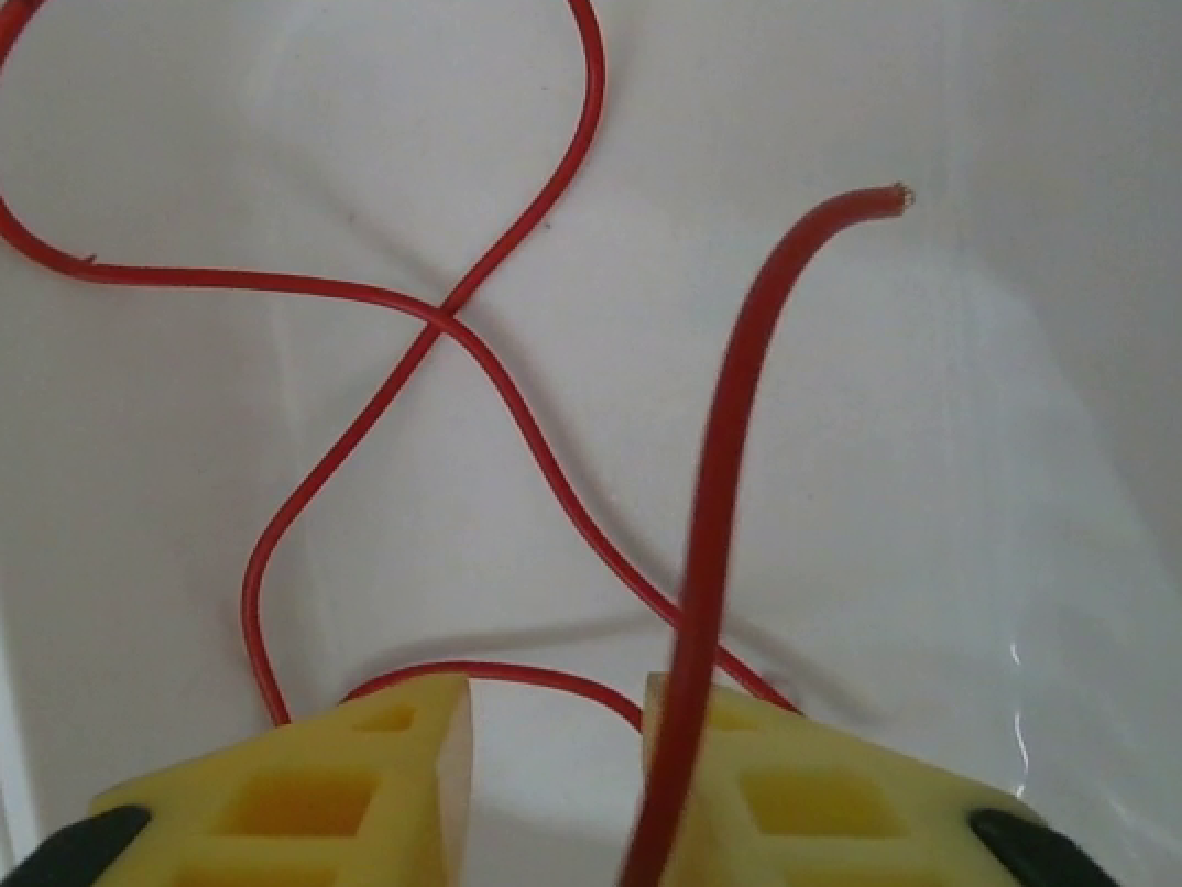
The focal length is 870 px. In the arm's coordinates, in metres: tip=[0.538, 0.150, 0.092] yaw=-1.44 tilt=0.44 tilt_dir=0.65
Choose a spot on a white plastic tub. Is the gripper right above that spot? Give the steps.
White plastic tub: pixel (309, 75)
Spot straight below the gripper: (639, 560)
Error right in the picture ~ -0.061 m
Error up in the picture ~ 0.088 m
Picture right, in the arm's axes = (cos(yaw), sin(yaw)) = (cos(-1.44), sin(-1.44)) = (0.130, -0.991)
Picture up, in the arm's axes = (-sin(yaw), cos(yaw)) = (0.991, 0.130)
Move = error right * picture right + error up * picture up = -0.061 * (0.130, -0.991) + 0.088 * (0.991, 0.130) = (0.079, 0.072) m
Goal = tip + move = (0.538, 0.150) + (0.079, 0.072) = (0.617, 0.222) m
Length of the move = sqrt(0.079**2 + 0.072**2) = 0.107 m
Lined up (within 0.02 m)? 0.107 >= 0.02, so no
